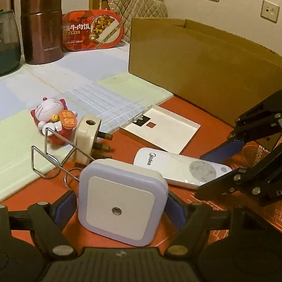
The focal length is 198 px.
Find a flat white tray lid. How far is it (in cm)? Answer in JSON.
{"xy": [160, 128], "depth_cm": 27.6}
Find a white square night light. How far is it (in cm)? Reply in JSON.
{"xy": [120, 203], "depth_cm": 13.5}
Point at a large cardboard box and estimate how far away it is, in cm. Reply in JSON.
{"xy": [205, 66], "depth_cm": 27.7}
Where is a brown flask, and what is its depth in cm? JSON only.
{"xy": [41, 29], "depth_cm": 39.4}
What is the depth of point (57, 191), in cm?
19.0
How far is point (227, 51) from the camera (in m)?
0.233
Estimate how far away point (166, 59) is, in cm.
32.7
